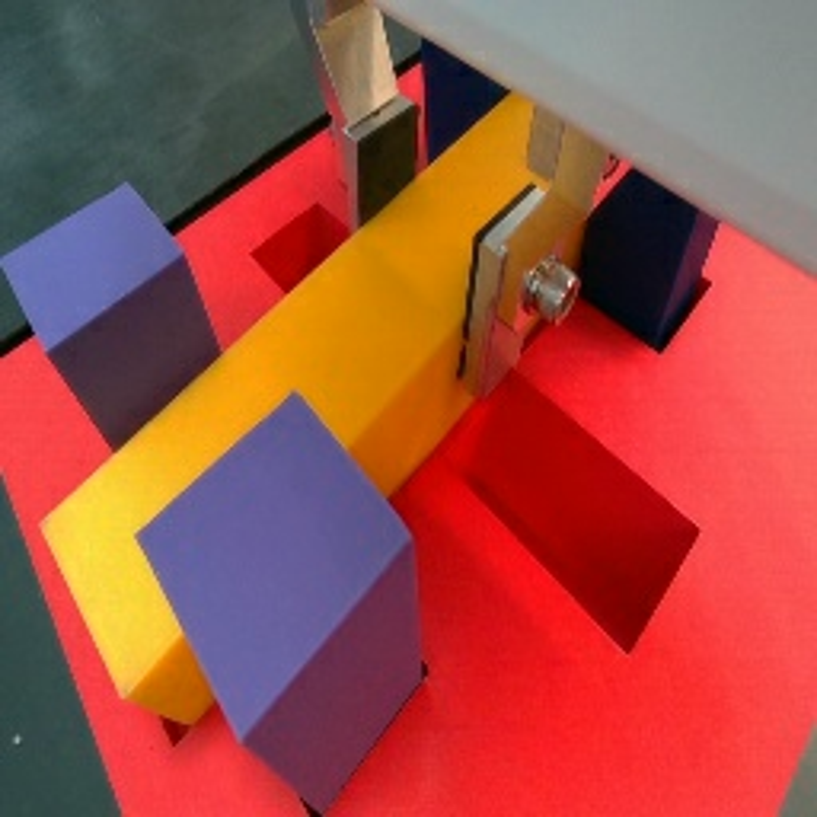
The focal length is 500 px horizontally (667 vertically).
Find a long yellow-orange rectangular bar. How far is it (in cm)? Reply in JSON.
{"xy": [371, 339], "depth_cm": 11.9}
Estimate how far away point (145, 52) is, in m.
0.289
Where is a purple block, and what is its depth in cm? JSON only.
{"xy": [288, 576], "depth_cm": 7.1}
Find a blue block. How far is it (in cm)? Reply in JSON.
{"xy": [646, 250], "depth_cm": 14.4}
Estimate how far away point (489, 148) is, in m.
0.149
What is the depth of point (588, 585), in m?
0.173
